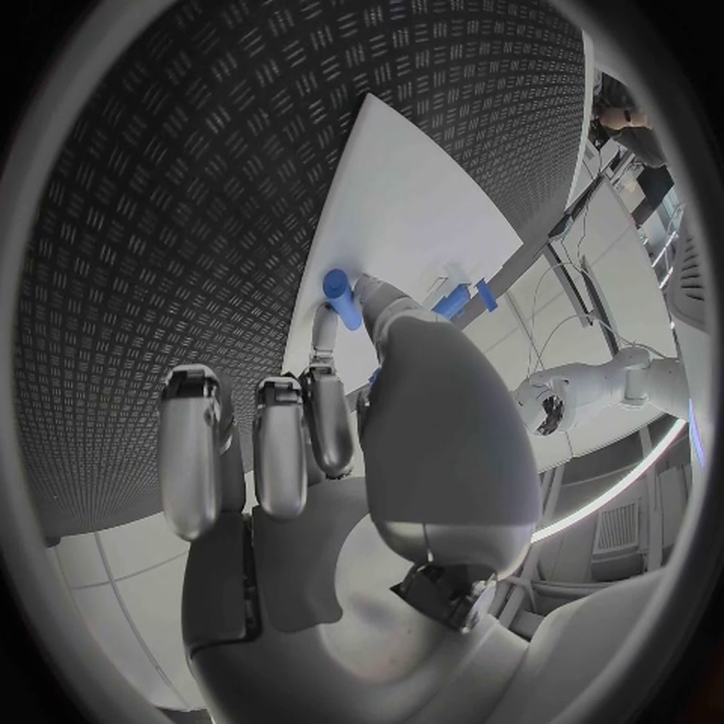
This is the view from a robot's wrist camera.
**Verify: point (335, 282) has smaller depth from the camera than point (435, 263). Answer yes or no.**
Yes.

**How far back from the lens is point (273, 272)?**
It's about 8.4 centimeters away.

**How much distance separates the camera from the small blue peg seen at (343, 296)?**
Roughly 10.1 centimeters.

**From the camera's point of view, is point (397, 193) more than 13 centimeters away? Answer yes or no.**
No.

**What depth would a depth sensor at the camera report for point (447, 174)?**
8.3 centimeters, roughly.

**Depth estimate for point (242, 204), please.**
5.2 centimeters from the camera.

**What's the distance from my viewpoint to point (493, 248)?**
Point (493, 248) sits about 20.0 centimeters away.

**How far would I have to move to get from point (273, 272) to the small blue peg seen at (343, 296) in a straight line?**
My estimate is 3.5 centimeters.

